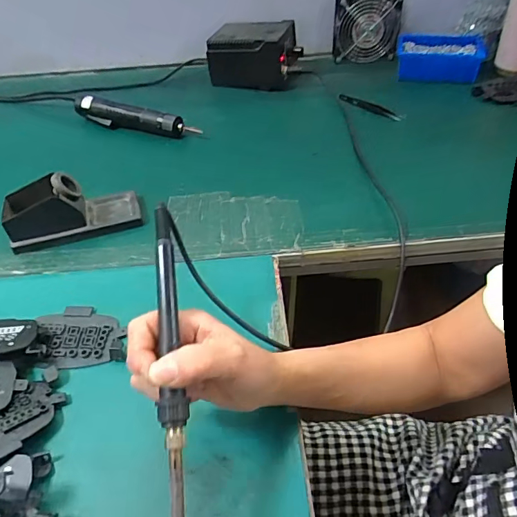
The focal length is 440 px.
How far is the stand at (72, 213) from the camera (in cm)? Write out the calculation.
Edges: (1, 225), (137, 195)
True size parallel to the image plane ≈ 16.9 cm
Apparent size = √((137 − 1)² + (225 − 195)²) = 139 px
Depth = focal length × true size ÷ apparent size = 440 × 16.9 ÷ 139 = 53.5 cm
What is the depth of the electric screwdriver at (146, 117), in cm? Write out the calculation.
Edges: (74, 103), (202, 134)
True size parallel to the image plane ≈ 21.5 cm
Apparent size = √((202 − 74)² + (134 − 103)²) = 132 px
Depth = focal length × true size ÷ apparent size = 440 × 21.5 ÷ 132 = 71.7 cm
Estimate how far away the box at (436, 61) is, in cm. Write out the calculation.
Edges: (397, 57), (485, 59)
True size parallel to the image plane ≈ 15.9 cm
Apparent size = √((485 − 397)² + (59 − 57)²) = 88 px
Depth = focal length × true size ÷ apparent size = 440 × 15.9 ÷ 88 = 79.5 cm
